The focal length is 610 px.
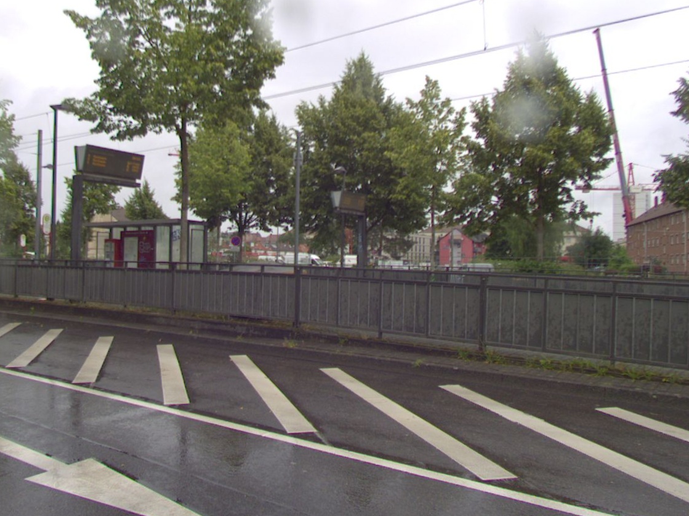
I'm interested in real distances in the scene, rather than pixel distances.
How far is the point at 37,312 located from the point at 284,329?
6.96 m

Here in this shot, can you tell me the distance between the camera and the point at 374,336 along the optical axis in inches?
350

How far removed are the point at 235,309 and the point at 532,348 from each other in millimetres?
4696

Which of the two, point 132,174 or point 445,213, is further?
point 445,213

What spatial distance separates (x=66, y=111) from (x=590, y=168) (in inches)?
940

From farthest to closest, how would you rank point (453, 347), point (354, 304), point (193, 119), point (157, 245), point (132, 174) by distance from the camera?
point (157, 245)
point (132, 174)
point (193, 119)
point (354, 304)
point (453, 347)

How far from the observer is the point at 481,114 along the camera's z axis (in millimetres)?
30431

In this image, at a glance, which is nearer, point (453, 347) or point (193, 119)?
point (453, 347)

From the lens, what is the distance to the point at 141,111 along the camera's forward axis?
38.6ft

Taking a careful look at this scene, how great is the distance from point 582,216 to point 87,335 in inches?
1025

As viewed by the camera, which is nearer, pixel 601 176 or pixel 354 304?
pixel 354 304

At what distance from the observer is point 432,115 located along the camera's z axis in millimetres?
21044

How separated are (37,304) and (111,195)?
63.6ft

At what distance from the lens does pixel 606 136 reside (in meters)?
31.1

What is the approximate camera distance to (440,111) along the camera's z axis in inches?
845

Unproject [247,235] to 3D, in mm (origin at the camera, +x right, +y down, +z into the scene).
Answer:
(-6886, -1545, 42924)

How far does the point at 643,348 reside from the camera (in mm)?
6988

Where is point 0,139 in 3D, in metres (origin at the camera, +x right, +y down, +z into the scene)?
(-9.97, -3.36, 16.60)

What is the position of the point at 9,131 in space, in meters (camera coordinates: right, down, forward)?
(-9.87, -3.63, 16.90)

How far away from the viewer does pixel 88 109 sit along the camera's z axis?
1174 centimetres

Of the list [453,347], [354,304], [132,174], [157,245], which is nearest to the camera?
[453,347]

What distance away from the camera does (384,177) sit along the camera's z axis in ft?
109

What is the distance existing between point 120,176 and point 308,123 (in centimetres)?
2187
